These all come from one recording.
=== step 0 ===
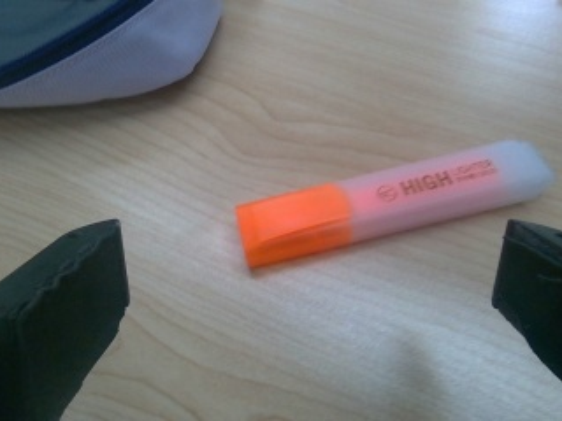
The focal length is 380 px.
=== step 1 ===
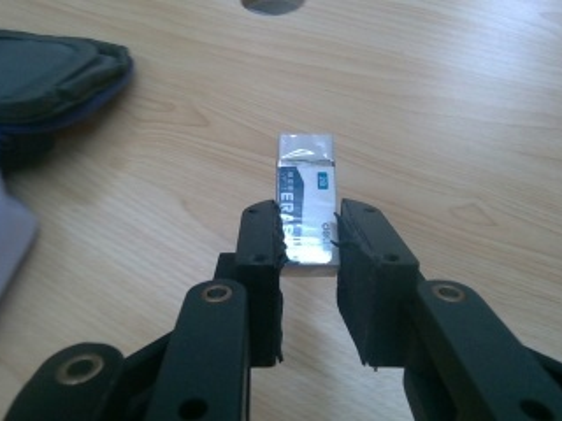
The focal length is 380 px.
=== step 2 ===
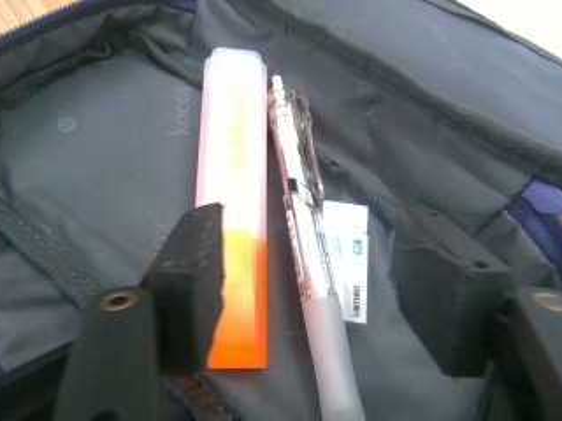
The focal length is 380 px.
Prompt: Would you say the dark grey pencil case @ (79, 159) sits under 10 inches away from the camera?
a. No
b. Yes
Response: b

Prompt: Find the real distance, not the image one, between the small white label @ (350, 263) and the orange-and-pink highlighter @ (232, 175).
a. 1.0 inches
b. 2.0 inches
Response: b

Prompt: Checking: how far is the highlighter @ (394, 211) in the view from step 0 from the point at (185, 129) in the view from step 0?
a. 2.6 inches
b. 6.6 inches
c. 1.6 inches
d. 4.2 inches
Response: d

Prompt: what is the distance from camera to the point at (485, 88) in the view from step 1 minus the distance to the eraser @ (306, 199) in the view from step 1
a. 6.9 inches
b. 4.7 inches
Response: b

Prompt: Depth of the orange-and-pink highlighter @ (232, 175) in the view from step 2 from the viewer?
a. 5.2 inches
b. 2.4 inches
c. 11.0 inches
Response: a

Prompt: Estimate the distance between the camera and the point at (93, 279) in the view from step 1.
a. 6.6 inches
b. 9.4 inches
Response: a

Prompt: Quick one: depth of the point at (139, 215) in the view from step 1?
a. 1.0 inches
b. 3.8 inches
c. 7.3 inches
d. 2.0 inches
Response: c

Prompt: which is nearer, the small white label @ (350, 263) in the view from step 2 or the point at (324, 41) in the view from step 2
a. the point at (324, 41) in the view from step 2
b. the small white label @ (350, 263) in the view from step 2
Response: b

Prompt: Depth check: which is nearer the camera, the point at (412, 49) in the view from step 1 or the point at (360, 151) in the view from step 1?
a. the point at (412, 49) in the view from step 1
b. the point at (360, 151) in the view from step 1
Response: b

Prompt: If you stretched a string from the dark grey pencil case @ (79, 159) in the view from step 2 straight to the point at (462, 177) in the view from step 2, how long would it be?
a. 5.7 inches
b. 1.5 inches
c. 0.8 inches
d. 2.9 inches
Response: a

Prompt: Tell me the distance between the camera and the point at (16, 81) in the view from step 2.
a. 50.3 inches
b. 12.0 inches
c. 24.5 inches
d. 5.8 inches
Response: d

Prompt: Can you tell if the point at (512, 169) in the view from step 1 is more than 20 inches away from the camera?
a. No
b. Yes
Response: a

